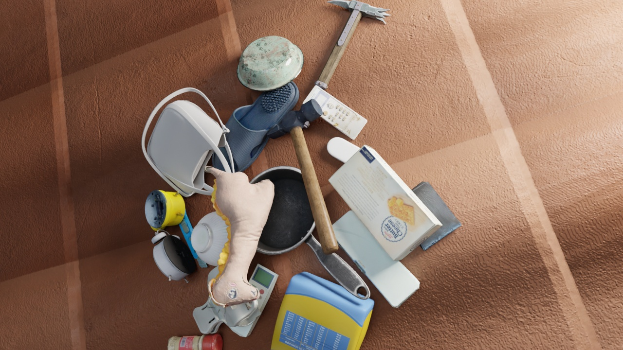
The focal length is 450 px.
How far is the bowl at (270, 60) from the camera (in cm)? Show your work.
Opposite edges: (238, 64), (303, 64)
Physical span parallel to the image plane ≈ 14.6 cm
Apparent span = 303 - 238 = 65 px
Distance from the camera = focal length · physical span / apparent span = 450 · 14.6 / 65 = 101.1 cm
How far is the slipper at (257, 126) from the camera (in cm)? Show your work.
Opposite edges: (295, 84), (234, 168)
Physical span parallel to the image plane ≈ 22.8 cm
Apparent span = √((295 - 234)² + (168 - 84)²) = 104 px
Distance from the camera = focal length · physical span / apparent span = 450 · 22.8 / 104 = 98.7 cm
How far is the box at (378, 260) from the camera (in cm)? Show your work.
Opposite edges: (337, 220), (409, 297)
Physical span parallel to the image plane ≈ 20.3 cm
Apparent span = √((409 - 337)² + (297 - 220)²) = 105 px
Distance from the camera = focal length · physical span / apparent span = 450 · 20.3 / 105 = 87.0 cm
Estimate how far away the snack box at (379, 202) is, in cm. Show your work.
Opposite edges: (346, 160), (420, 244)
Physical span parallel to the image plane ≈ 21.4 cm
Apparent span = √((420 - 346)² + (244 - 160)²) = 112 px
Distance from the camera = focal length · physical span / apparent span = 450 · 21.4 / 112 = 86.0 cm
